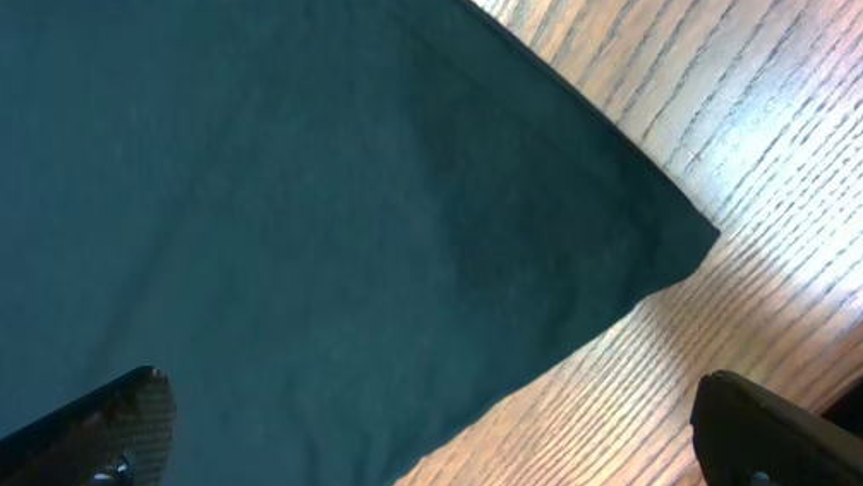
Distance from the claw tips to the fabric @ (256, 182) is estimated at 0.167 meters.
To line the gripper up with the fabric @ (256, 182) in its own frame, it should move 0.076 meters to the left and 0.023 meters down.
